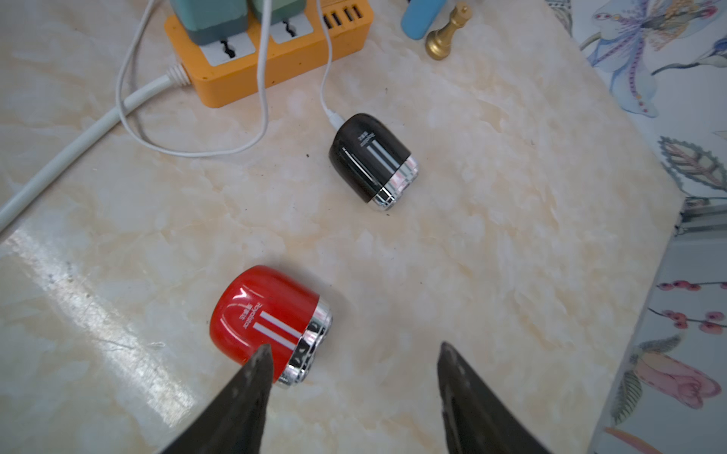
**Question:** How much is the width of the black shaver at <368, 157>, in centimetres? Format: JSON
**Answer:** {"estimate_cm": 6.7}

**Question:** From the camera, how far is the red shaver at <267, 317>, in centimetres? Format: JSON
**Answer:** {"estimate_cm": 15.4}

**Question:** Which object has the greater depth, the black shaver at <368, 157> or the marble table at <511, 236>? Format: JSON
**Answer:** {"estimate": "marble table"}

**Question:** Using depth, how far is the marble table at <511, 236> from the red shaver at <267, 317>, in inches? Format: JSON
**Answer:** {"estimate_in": 9.7}

